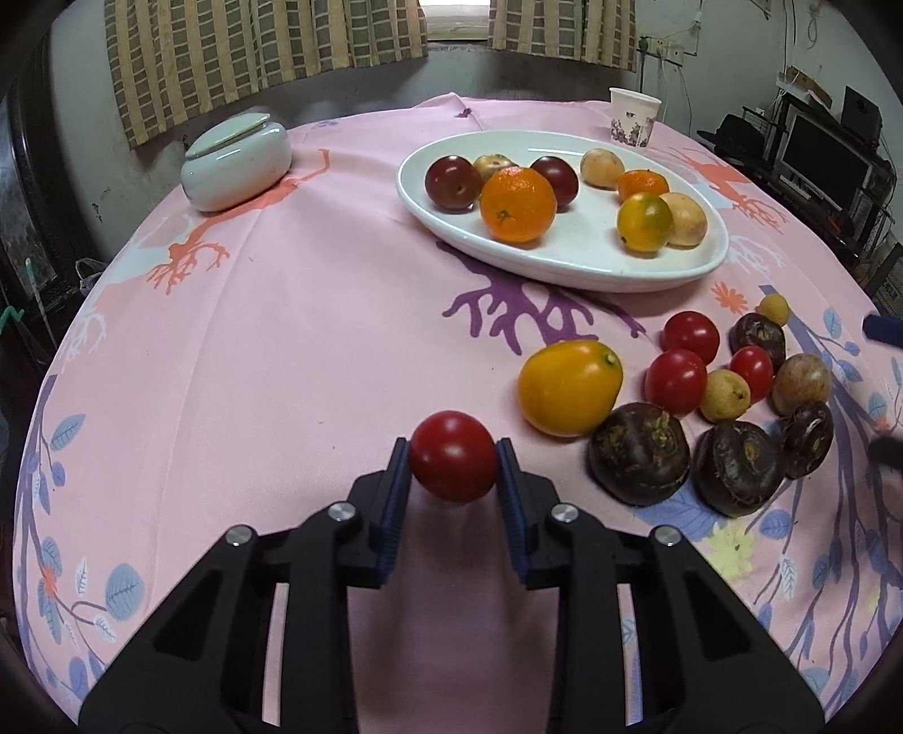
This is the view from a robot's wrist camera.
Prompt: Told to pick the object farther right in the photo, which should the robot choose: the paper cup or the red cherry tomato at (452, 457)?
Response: The paper cup

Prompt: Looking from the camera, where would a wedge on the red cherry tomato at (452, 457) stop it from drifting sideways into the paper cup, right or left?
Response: Right

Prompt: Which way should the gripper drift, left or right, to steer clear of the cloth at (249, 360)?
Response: Right

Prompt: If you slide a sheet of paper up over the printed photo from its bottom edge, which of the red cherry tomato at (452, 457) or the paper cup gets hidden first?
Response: The red cherry tomato

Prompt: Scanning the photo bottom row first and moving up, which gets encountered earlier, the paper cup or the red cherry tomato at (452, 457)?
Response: The red cherry tomato

